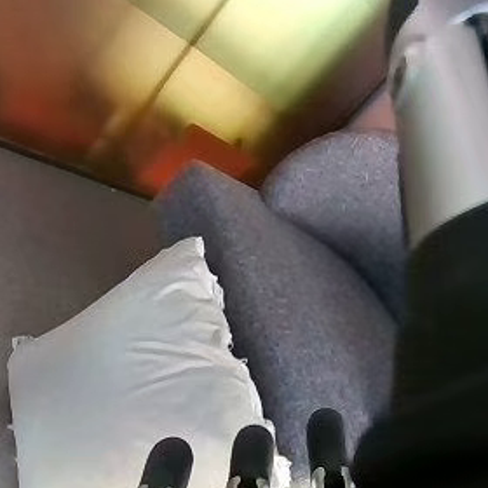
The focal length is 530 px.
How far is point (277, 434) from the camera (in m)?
0.683
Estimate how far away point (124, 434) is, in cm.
64.0
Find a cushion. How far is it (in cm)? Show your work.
Position in the image: (129, 410)
Edge pixels: (17, 457), (247, 365)
Size in the image = sqrt((247 - 17)**2 + (457 - 365)**2) = 248 px
Actual size ~ 32.7 cm
Distance = focal length * actual size / size in the image = 530 * 32.7 / 248 = 69.9 cm
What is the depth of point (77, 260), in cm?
112.4
